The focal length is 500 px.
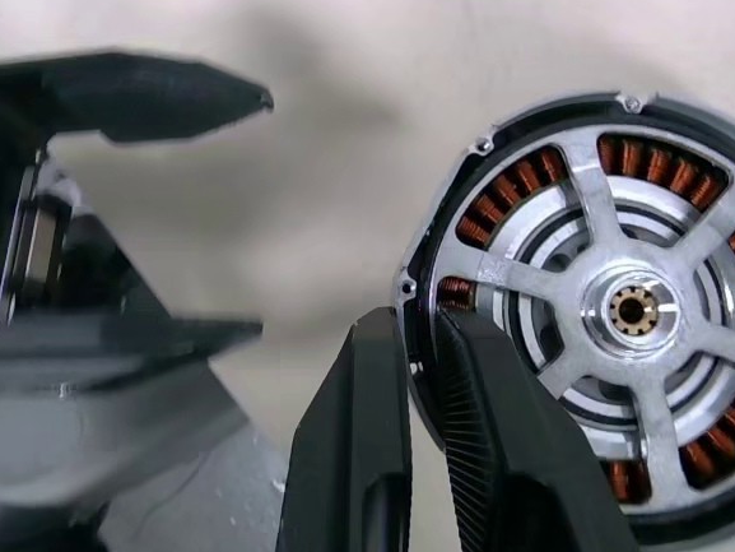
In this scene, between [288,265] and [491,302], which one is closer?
[491,302]

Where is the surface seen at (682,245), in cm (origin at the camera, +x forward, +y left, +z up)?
(8.8, -5.5, 0.5)

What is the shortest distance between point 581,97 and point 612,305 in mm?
39

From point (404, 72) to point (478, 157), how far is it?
0.224 ft

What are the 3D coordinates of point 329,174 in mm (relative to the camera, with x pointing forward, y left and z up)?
(157, 12, 32)

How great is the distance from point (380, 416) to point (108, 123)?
0.11 m

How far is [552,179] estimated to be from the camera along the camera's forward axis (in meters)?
0.10

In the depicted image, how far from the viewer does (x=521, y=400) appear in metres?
0.07

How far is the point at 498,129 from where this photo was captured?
9.7cm

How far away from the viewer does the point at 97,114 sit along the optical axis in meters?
0.12

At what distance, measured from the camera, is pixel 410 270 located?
99 millimetres

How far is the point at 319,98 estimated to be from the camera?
160 mm

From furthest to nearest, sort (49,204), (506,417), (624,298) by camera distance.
(49,204)
(624,298)
(506,417)

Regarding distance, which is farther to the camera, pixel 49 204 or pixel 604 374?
pixel 49 204

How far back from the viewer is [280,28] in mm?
165

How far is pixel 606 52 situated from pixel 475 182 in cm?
7.3

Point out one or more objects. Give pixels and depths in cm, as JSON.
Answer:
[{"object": "motor housing", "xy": [603, 312], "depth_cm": 8.8}, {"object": "spoked rotor", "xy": [628, 305], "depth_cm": 8.8}]

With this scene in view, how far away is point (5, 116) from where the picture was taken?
0.12 metres
